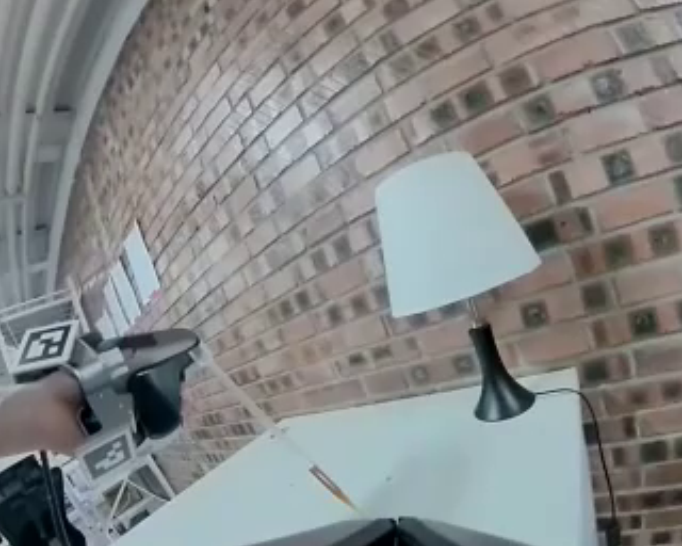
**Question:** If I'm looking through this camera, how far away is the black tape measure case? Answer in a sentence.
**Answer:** No black tape measure case in view, so I can't say.

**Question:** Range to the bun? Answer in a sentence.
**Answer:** I don't see any bun in this image.

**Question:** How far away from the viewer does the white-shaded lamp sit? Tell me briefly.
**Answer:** Estimated at 13.9 in.

